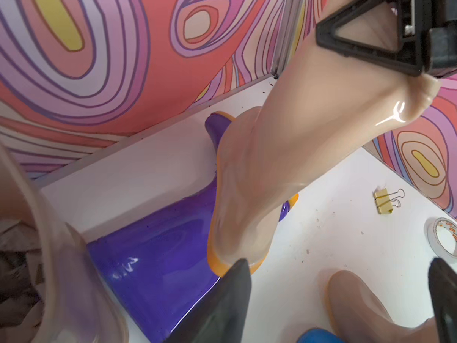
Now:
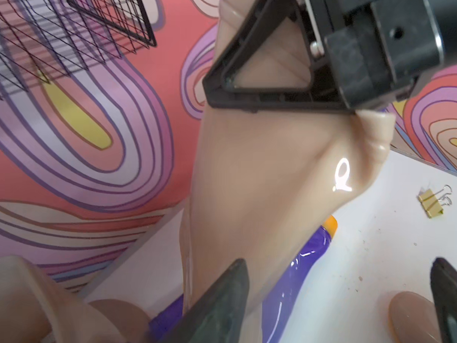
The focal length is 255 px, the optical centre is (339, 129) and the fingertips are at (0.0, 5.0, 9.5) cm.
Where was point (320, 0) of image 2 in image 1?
[421, 2]
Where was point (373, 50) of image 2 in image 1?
[454, 43]
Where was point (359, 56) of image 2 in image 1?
[446, 44]
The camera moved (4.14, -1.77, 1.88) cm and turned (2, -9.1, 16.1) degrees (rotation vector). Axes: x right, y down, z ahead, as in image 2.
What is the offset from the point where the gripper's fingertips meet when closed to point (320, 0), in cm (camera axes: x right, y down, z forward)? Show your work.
Same point in image 1: (421, 2)
Lens distortion: small
Corrected for the turn = (421, 2) rotated by (-2, 9.1, -16.1) degrees = (426, -18)
Parallax in x = 426 − 320 = 106 px
Pixels from centre = 426 − 339 = 87 px
Depth = (focal length × move right − pixels from centre × move ahead) / parallax = (255 × 4.14 − 87 × 1.88) / 106 = (1055.7 − 163.56) / 106 = 892.14 / 106 = 8.4 cm
Right of the camera ≈ -0.6 cm
Down from the camera ≈ -4.0 cm
From the fingertips = (right, down, depth) − fingertips = (-0.6, -4.0, 8.4) − (0.0, 5.0, 9.5) = (-0.6, -9.0, -1.1) cm
Would closing now pinch that exact spot? no
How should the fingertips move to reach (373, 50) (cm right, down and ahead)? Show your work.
Same point in image 1: (454, 43)
Lens distortion: small
Corrected for the turn = (454, 43) rotated by (-2, 9.1, -16.1) degrees = (474, 10)
Parallax in x = 474 − 373 = 101 px
Pixels from centre = 474 − 339 = 135 px
Depth = (focal length × move right − pixels from centre × move ahead) / parallax = (255 × 4.14 − 135 × 1.88) / 101 = (1055.7 − 253.8) / 101 = 801.9 / 101 = 7.9 cm
Right of the camera ≈ 1.1 cm
Down from the camera ≈ -2.3 cm
From the fingertips = (right, down, depth) − fingertips = (1.1, -2.3, 7.9) − (0.0, 5.0, 9.5) = (1.1, -7.3, -1.6) cm
Would closing now pinch that exact spot? no
